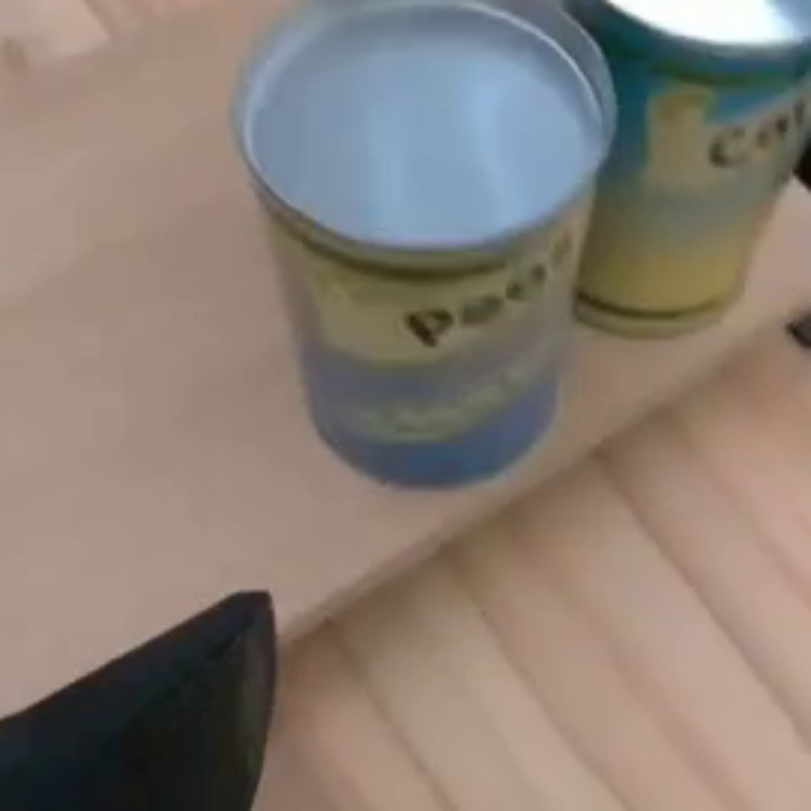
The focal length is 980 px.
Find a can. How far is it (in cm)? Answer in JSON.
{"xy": [423, 106], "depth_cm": 17.8}
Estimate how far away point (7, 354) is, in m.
0.258
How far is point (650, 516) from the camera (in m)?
0.294
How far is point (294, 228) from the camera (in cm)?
16.7
